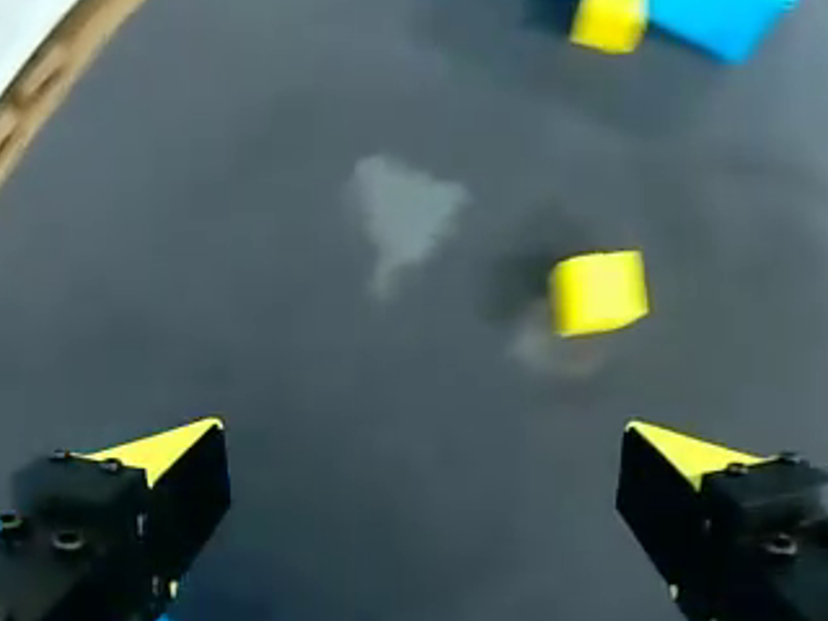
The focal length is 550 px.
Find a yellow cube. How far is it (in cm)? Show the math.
Location: (599, 291)
Opposite edges: (594, 253), (603, 331)
Span in the image = sqrt((603 - 594)^2 + (331 - 253)^2) = 79 px
Physical span ≈ 3.4 cm
Distance = focal length * physical span / span in the image = 550 * 3.4 / 79 = 23.7 cm
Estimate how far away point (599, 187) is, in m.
0.278
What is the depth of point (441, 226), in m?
0.273
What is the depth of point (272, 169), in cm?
28.7
